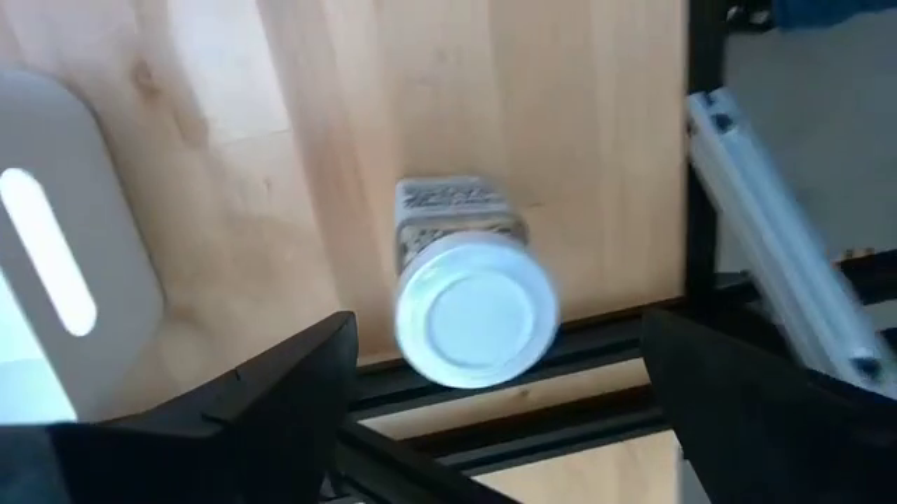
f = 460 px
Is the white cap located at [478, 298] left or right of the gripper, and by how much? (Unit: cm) Left: 0.3 centimeters.
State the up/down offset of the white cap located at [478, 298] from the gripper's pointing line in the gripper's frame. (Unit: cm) Up: 0.6 centimeters.
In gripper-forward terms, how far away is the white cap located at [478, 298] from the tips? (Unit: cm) Around 0.9 centimeters.
